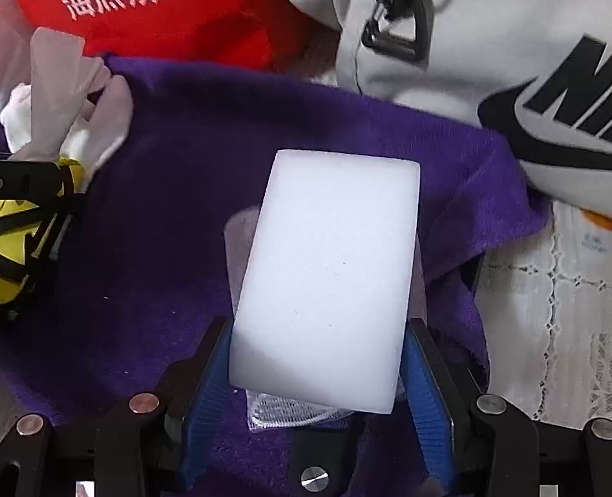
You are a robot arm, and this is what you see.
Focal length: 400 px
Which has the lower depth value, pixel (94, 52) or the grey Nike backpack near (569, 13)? grey Nike backpack near (569, 13)
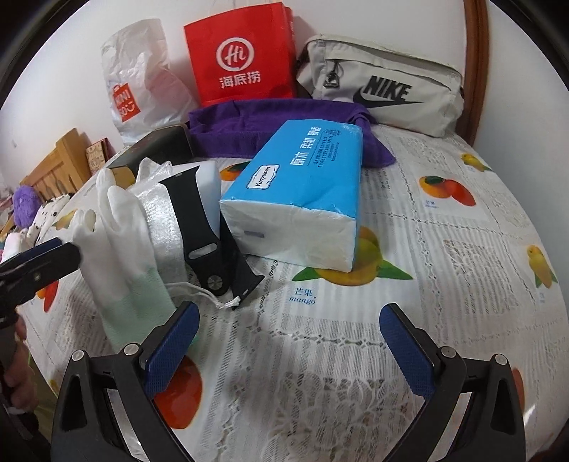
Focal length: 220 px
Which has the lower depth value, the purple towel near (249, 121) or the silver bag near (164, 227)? silver bag
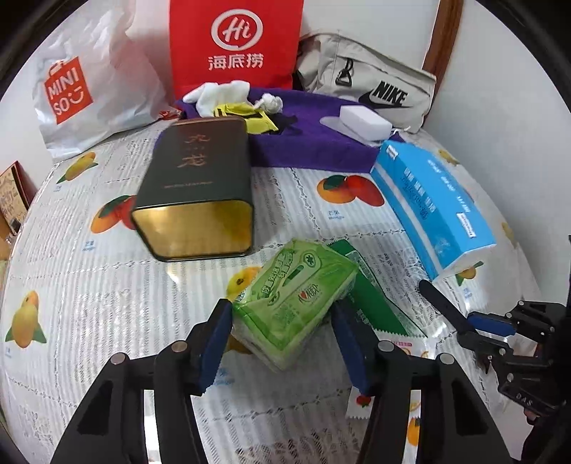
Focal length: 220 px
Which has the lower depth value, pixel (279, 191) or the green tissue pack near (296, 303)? green tissue pack near (296, 303)
